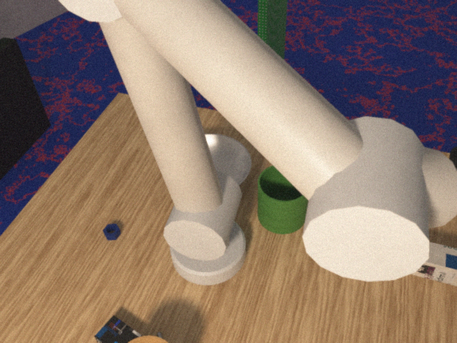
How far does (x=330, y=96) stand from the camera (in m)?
2.60

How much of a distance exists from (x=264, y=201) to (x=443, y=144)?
1831 mm

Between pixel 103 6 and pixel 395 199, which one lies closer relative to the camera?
pixel 395 199

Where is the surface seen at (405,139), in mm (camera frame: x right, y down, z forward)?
(145, -26, 382)

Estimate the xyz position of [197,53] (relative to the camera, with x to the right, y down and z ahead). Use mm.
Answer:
(-26, -99, 391)

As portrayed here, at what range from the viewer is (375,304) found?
705 mm

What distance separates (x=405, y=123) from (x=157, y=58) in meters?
2.17

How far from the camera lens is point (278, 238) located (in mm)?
797

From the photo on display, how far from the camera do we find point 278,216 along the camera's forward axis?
77.0 cm

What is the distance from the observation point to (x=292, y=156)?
37.6 centimetres

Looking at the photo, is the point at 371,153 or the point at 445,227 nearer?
the point at 371,153

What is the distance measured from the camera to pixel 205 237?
2.159ft

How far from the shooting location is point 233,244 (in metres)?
0.75

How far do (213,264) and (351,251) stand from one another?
0.39 meters

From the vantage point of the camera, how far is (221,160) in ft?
3.05

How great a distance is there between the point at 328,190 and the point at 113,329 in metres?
0.45

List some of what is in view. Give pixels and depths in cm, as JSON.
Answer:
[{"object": "mug", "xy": [279, 211], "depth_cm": 76.0}]

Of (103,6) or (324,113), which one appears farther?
(103,6)
